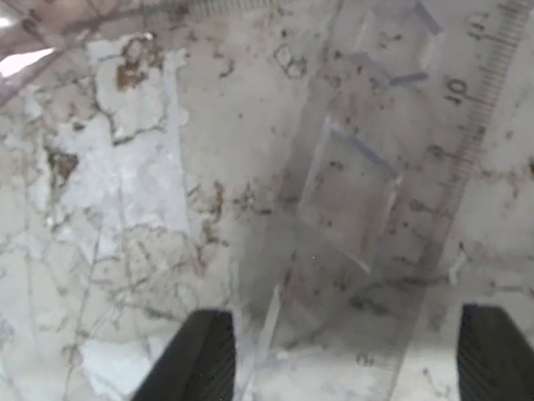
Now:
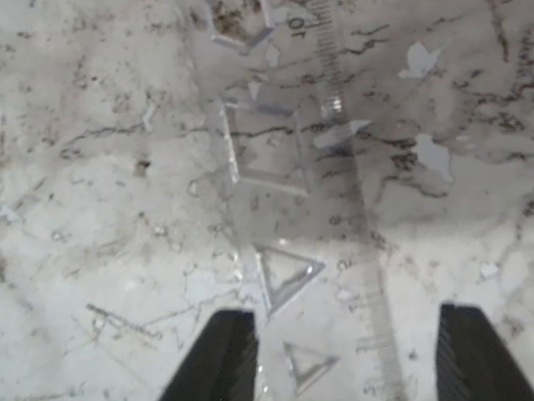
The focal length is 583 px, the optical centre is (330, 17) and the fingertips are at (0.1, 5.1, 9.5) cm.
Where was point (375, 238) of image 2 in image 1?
out of view
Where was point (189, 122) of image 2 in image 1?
[501, 280]
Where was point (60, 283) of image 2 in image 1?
out of view
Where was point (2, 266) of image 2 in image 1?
out of view
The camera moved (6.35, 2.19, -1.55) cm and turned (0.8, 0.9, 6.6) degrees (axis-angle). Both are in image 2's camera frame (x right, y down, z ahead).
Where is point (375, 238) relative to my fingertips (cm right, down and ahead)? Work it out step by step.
In image 1: out of view, so can't triangulate
Depth by eye ~ 12.7 cm
Right of the camera ~ 1.0 cm
Down from the camera ~ 4.5 cm
From the fingertips = (right, down, depth) - fingertips = (1.0, 4.5, 12.7) - (0.1, 5.1, 9.5) = (0.9, -0.6, 3.2) cm
Is that point where the fingertips would close? no
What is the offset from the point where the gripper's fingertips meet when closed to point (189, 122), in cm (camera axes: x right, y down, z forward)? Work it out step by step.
In image 1: (501, 280)
Lens distortion: small
Corrected for the turn = (501, 280) rotated by (-0.8, -0.9, -6.6) degrees = (522, 268)
Disparity in x = 522 - 189 = 333 px
Pixels from centre = 522 - 330 = 192 px
Depth = (focal length * move right - pixels from centre * move ahead) / disparity = (583 * 6.35 - 192 * (-1.55)) / 333 = (3702.05 - (-297.6)) / 333 = 3999.65 / 333 = 12.0 cm
Right of the camera ~ -2.9 cm
Down from the camera ~ 2.0 cm
From the fingertips = (right, down, depth) - fingertips = (-2.9, 2.0, 12.0) - (0.1, 5.1, 9.5) = (-3.0, -3.1, 2.5) cm
Is that point where the fingertips would close? no
